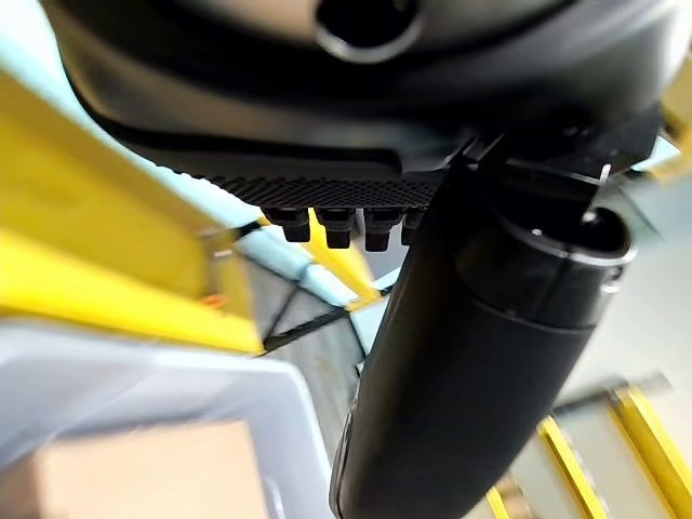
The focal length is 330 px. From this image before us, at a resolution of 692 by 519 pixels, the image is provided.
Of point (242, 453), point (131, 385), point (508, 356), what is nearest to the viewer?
point (508, 356)

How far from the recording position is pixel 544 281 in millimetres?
57

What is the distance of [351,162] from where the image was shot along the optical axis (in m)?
0.061

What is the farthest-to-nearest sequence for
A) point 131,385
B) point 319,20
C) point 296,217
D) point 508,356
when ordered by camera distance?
point 131,385 → point 296,217 → point 508,356 → point 319,20

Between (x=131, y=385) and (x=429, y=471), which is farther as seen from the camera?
(x=131, y=385)

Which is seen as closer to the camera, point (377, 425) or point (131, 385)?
point (377, 425)

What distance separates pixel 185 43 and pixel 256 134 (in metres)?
0.016

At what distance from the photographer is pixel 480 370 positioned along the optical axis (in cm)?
6.5

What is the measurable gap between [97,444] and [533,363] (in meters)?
0.375

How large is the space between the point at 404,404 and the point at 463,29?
0.067 meters

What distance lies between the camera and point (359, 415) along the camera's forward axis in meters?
0.084

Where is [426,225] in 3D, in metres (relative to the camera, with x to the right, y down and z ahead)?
(0.014, -0.011, 0.067)

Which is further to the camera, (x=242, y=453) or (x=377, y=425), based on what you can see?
(x=242, y=453)

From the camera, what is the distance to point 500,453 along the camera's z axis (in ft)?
0.242

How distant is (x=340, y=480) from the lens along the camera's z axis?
0.090 meters

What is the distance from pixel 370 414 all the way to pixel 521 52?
0.074 m

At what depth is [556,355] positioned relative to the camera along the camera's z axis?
6.3 cm

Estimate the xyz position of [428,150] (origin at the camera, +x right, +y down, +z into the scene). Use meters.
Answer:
(0.012, -0.022, 0.058)

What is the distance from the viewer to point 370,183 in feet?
0.249

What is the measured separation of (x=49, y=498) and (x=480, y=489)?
0.333 metres

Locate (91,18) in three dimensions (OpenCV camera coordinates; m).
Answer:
(-0.035, -0.033, 0.041)

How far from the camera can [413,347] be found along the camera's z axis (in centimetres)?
6.7

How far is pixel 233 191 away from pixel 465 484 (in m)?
0.092
